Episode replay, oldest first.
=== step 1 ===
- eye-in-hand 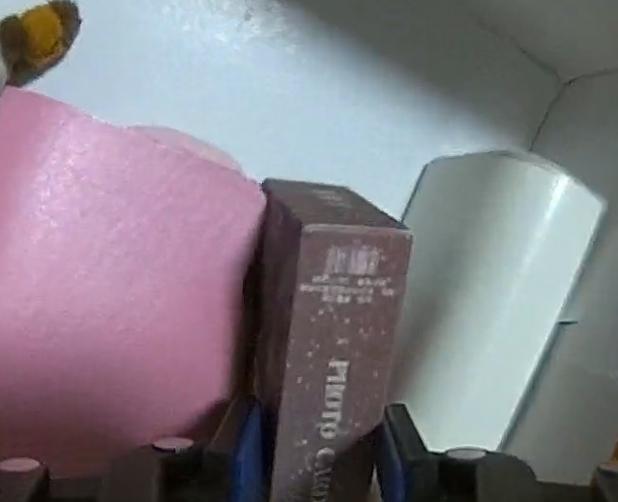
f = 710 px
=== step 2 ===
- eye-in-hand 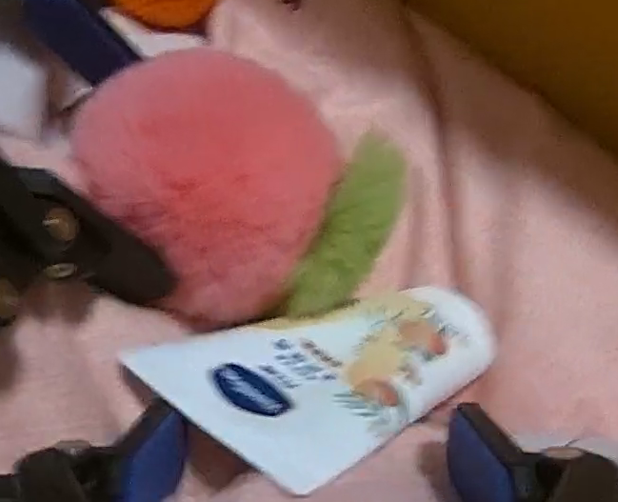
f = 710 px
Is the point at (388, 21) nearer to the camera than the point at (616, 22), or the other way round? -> the point at (616, 22)
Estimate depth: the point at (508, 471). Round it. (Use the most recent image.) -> 10 centimeters
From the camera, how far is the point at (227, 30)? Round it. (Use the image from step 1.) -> 19 centimeters
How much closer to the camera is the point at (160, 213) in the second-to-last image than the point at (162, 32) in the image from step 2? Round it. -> 10 centimeters
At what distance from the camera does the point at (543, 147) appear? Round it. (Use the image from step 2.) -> 24 centimeters
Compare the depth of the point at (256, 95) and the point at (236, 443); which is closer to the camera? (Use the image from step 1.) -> the point at (236, 443)
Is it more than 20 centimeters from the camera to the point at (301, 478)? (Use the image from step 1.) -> nope
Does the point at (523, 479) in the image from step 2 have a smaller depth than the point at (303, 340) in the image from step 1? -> yep
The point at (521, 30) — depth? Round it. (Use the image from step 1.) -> 20 centimeters
